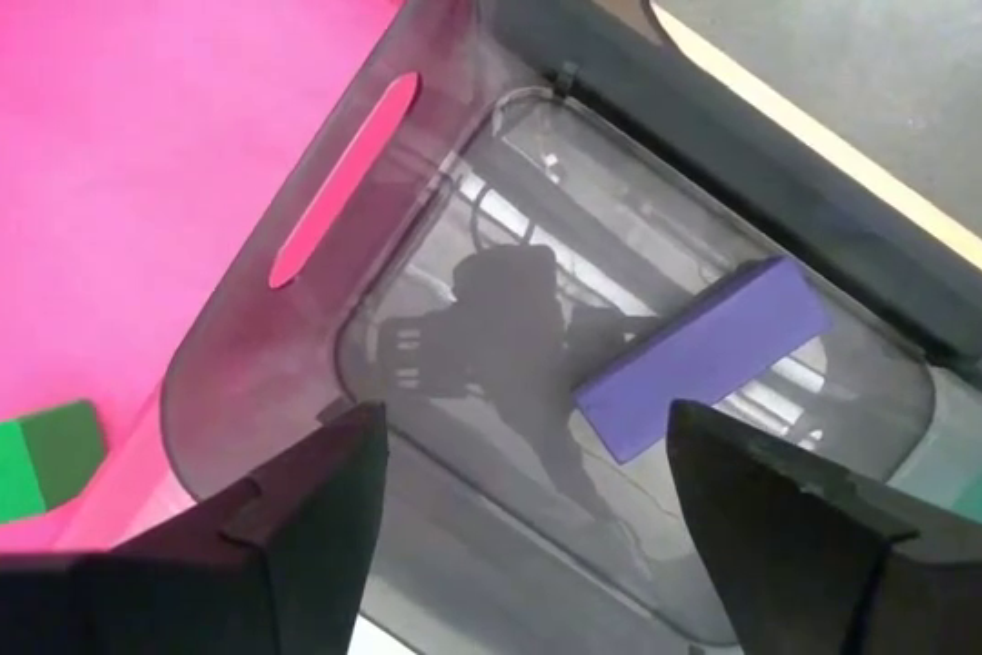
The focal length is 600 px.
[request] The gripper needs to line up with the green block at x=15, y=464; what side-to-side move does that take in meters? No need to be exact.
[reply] 0.15 meters to the left
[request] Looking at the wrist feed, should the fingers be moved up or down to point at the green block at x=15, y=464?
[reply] down
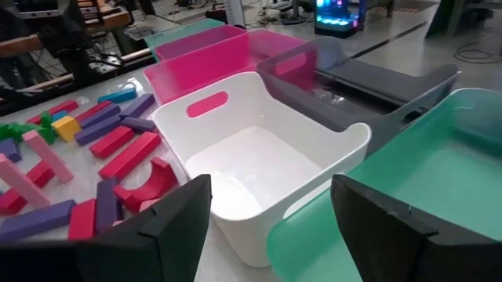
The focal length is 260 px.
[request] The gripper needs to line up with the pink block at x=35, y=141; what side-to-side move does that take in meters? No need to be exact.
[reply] 0.28 meters to the left
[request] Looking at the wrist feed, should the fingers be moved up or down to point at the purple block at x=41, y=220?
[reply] down
